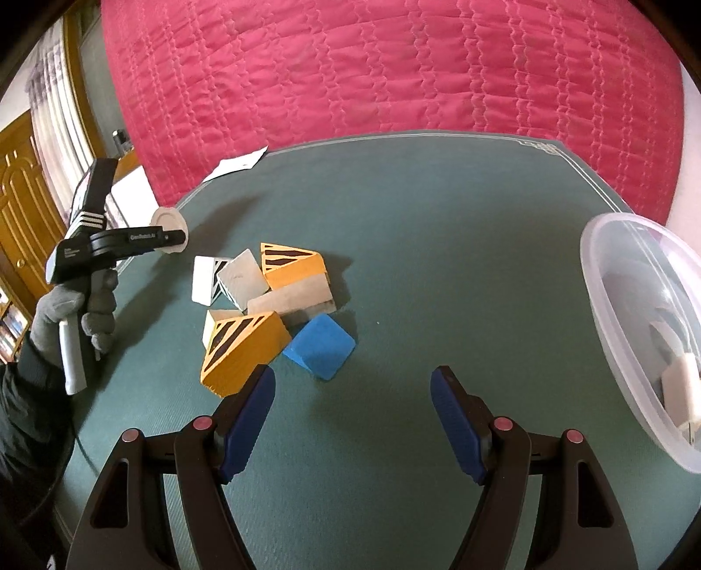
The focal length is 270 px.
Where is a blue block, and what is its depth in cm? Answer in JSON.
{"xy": [322, 345], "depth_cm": 14.7}
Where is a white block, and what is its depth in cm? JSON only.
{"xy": [307, 297], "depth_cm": 17.3}
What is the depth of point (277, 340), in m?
0.157
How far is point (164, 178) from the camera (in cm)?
68.1
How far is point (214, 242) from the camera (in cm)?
28.8
